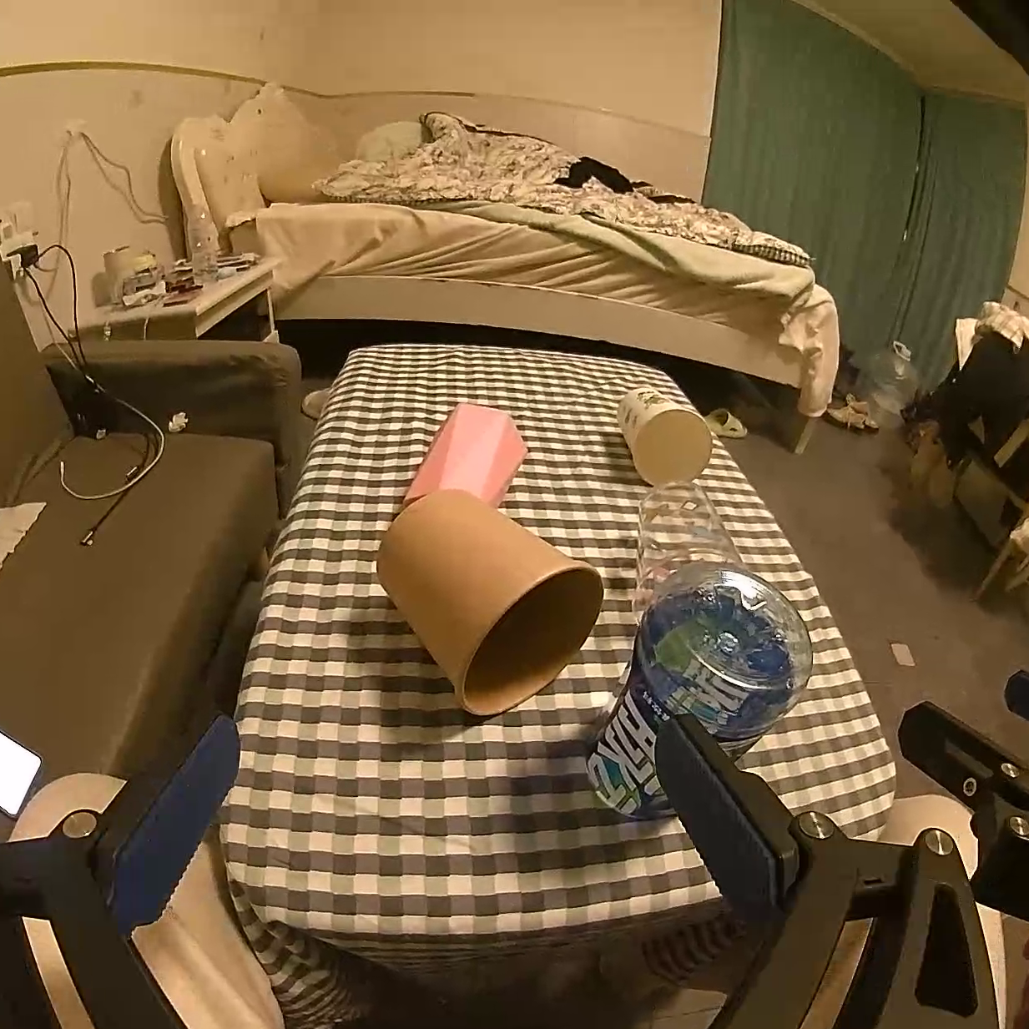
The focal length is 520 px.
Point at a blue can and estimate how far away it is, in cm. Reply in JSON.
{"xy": [722, 649], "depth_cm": 15.5}
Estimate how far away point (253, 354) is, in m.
0.740
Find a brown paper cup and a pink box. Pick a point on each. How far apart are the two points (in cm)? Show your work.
Brown paper cup: at (495, 604), depth ~ 20.3 cm
Pink box: at (476, 453), depth ~ 31.9 cm
Offset in the image plane ~ 8.8 cm
Depth offset = 31.9 - 20.3 = 11.6 cm
Distance = sqrt(offset in the image plane**2 + depth offset**2) = sqrt(8.8**2 + 11.6**2) = 14.6 cm
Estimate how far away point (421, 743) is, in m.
0.239
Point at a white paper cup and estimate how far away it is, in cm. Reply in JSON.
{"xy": [666, 435], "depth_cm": 36.9}
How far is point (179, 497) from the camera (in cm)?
68.0
